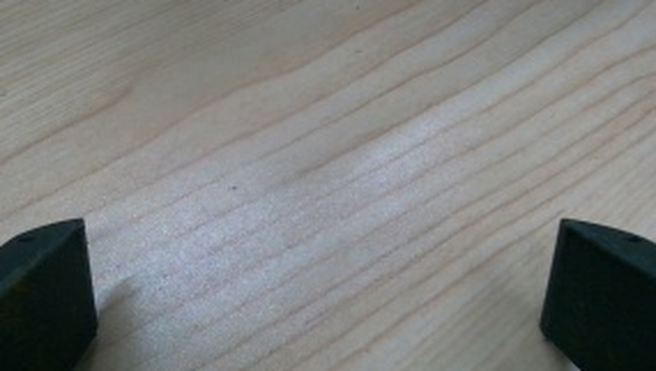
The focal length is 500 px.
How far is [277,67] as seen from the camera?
15.0 centimetres

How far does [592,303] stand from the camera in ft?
0.280

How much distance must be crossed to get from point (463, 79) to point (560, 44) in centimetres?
3.6

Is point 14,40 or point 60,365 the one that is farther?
point 14,40

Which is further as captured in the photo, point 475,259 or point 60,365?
point 475,259

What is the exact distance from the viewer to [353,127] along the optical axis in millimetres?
141

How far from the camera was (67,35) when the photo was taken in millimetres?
148

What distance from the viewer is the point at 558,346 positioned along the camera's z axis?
0.360ft

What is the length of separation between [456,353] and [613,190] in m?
0.064

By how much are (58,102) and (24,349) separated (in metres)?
0.090

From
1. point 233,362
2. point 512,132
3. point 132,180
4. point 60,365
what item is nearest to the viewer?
point 60,365

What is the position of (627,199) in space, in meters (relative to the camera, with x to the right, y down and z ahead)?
(0.076, 0.004, 0.138)

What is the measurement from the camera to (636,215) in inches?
5.36

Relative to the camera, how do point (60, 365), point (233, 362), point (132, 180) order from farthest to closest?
point (132, 180)
point (233, 362)
point (60, 365)

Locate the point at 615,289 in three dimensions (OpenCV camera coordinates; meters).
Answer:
(0.043, 0.016, 0.080)

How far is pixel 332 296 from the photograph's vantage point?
11.6 cm

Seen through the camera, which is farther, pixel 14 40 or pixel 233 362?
pixel 14 40

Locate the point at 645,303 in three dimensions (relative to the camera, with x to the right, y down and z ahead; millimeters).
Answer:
(44, 17, 75)

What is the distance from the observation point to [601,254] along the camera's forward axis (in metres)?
0.083

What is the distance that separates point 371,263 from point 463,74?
69 mm

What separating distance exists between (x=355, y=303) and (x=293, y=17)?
0.309 ft

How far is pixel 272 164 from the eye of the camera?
0.132m
